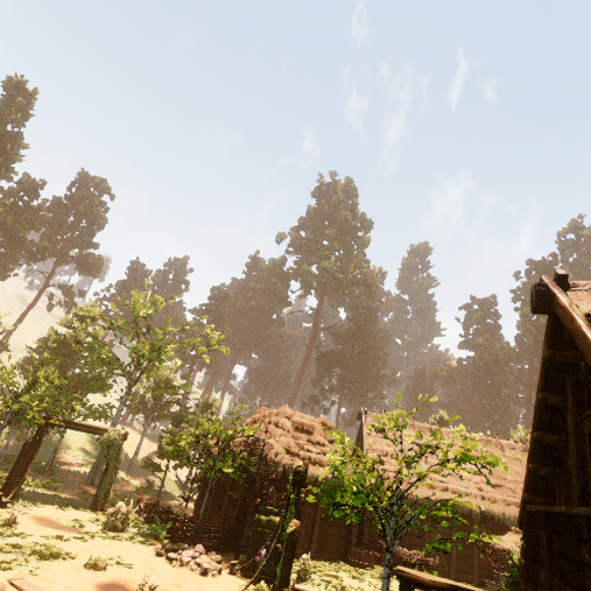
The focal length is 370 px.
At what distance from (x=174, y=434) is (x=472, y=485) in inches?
819

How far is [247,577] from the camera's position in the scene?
1214 centimetres

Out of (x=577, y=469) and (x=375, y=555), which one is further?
(x=375, y=555)

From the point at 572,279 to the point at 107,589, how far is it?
83.4 m

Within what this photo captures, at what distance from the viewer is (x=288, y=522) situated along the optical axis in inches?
368

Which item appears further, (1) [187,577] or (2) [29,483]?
(2) [29,483]

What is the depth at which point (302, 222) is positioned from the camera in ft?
225

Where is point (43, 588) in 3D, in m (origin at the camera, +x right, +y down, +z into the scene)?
(-5.60, 6.55, 8.40)

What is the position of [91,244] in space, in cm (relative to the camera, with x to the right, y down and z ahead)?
(-2716, -675, 5172)

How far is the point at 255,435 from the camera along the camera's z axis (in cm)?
1870

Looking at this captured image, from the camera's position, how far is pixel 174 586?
398 inches

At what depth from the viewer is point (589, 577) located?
16.9 feet

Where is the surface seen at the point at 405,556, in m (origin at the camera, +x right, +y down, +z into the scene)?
(4.89, 11.59, 15.91)

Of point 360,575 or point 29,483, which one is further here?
point 29,483

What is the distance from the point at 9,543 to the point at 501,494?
21803 millimetres

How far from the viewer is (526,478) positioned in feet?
28.3

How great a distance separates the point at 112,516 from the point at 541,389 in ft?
60.0

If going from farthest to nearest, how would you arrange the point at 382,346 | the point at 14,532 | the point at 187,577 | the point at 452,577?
1. the point at 382,346
2. the point at 452,577
3. the point at 14,532
4. the point at 187,577

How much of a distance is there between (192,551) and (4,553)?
540 centimetres

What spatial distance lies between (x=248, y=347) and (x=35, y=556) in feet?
190

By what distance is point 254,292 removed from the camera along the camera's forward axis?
69022mm

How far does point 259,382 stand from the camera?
65405 mm

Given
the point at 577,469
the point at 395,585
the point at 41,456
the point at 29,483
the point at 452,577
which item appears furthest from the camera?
the point at 41,456
